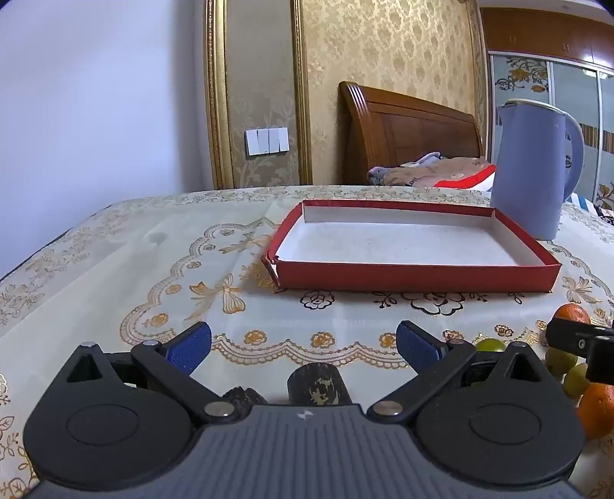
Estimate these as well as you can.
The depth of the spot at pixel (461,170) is one hundred thirty-nine centimetres.
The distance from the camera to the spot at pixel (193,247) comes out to thirty-eight centimetres.
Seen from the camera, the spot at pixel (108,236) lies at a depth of forty-five centimetres.
